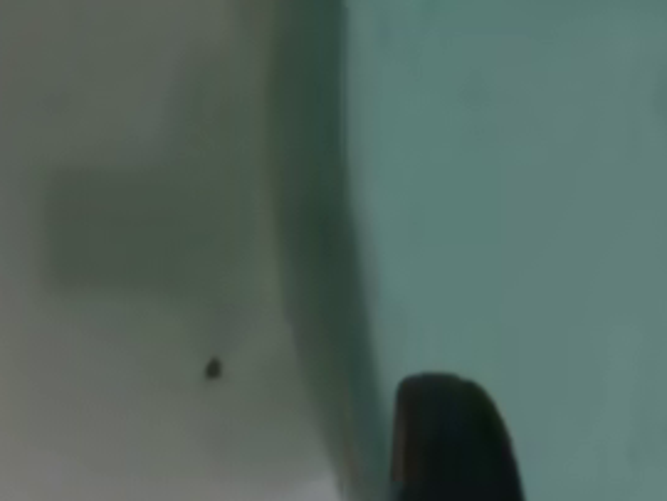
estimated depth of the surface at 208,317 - 31.6 centimetres
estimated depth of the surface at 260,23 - 33.1 centimetres
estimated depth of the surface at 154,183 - 31.3 centimetres
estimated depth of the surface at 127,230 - 30.9 centimetres
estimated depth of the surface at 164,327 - 31.1 centimetres
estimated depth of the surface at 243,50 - 32.7 centimetres
